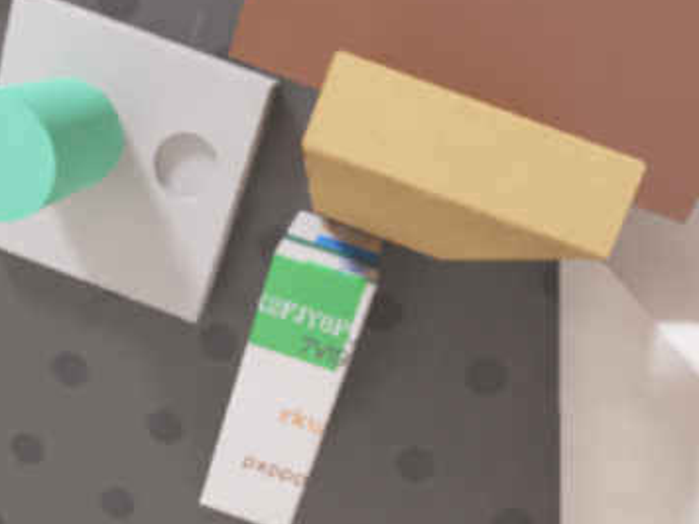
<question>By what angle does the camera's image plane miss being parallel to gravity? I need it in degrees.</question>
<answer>73</answer>
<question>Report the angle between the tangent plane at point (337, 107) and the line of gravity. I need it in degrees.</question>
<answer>73</answer>
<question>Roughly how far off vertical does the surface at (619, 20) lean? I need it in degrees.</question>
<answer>90</answer>
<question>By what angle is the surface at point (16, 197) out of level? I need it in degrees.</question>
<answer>0</answer>
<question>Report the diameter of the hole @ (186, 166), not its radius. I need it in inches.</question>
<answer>0.8</answer>
